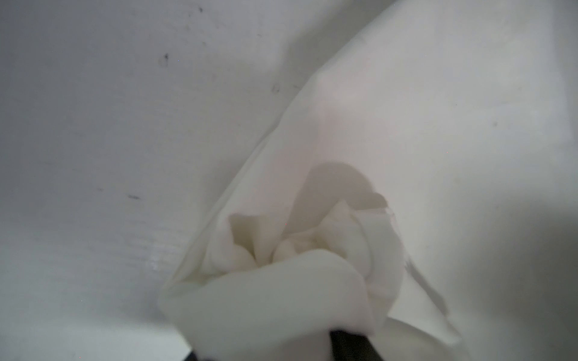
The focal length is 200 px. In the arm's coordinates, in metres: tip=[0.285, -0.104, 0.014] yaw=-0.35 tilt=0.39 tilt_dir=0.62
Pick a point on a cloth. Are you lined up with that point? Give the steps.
Cloth: pixel (430, 119)
Where the gripper would land: (285, 287)
Offset right in the image: about 0.066 m
Offset up in the image: about 0.074 m
Image right, in the arm's axes = (cos(yaw), sin(yaw)) = (cos(-0.35), sin(-0.35)) = (0.939, -0.343)
Image up, in the arm's axes = (-sin(yaw), cos(yaw)) = (0.343, 0.939)
Move = offset right * image right + offset up * image up = 0.066 * (0.939, -0.343) + 0.074 * (0.343, 0.939) = (0.087, 0.047) m
Target = tip + move = (0.285, -0.104) + (0.087, 0.047) = (0.372, -0.057) m
Length of the move = sqrt(0.087^2 + 0.047^2) = 0.099 m
Lined up (within 0.02 m)? 0.099 >= 0.02, so no
